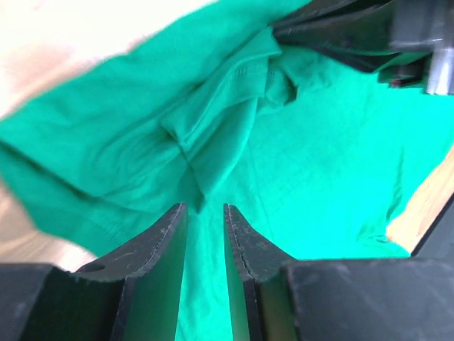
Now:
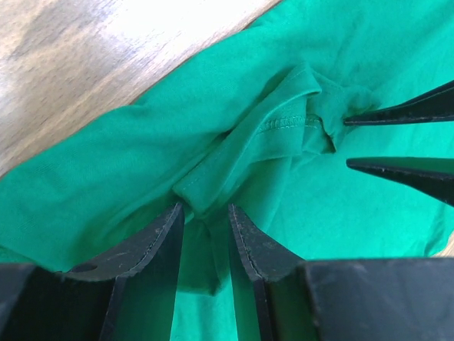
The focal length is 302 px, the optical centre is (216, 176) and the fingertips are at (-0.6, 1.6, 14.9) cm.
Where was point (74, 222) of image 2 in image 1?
[80, 144]
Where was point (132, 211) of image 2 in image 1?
[127, 138]
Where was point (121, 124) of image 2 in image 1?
[117, 68]
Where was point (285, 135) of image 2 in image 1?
[251, 78]
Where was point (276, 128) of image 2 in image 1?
[244, 74]
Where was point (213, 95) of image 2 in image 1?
[191, 50]
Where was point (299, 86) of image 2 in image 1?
[263, 48]
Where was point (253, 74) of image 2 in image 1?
[223, 36]
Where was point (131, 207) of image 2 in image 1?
[126, 135]
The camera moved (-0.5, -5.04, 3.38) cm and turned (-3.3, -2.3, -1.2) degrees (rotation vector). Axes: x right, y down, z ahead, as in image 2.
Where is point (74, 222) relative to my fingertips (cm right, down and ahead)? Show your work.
Match in image 1: (80, 144)
Lens distortion: small
Corrected for the turn = (80, 144) rotated by (3.3, 2.3, 1.2) degrees = (94, 124)
Shift in y = 124 - 222 = -98 px
Pixels from centre = 124 - 176 = -52 px
Depth = (focal length * move down - pixels from centre * move ahead) / shift = (302 * (-5.04) - (-52) * 3.38) / (-98) = (-1522.08 - (-175.76)) / (-98) = -1346.32 / (-98) = 13.7 cm
Right of the camera = (x - centre x) * depth / focal length = (74 - 216) * 13.7 / 302 = -6.4 cm
Down from the camera = (y - centre y) * depth / focal length = (222 - 176) * 13.7 / 302 = 2.1 cm
Offset = (right, down, depth) - fingertips = (-6.4, 2.1, 13.7) - (-0.6, 1.6, 14.9) = (-5.8, 0.5, -1.2) cm
Between the fingers? no
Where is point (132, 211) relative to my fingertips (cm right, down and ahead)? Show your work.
Match in image 1: (127, 138)
Lens distortion: small
Corrected for the turn = (127, 138) rotated by (3.3, 2.3, 1.2) degrees = (140, 119)
Shift in y = 119 - 211 = -92 px
Pixels from centre = 119 - 176 = -57 px
Depth = (focal length * move down - pixels from centre * move ahead) / shift = (302 * (-5.04) - (-57) * 3.38) / (-92) = (-1522.08 - (-192.66)) / (-92) = -1329.42 / (-92) = 14.5 cm
Right of the camera = (x - centre x) * depth / focal length = (132 - 216) * 14.5 / 302 = -4.0 cm
Down from the camera = (y - centre y) * depth / focal length = (211 - 176) * 14.5 / 302 = 1.7 cm
Offset = (right, down, depth) - fingertips = (-4.0, 1.7, 14.5) - (-0.6, 1.6, 14.9) = (-3.4, 0.1, -0.4) cm
Between the fingers? maybe
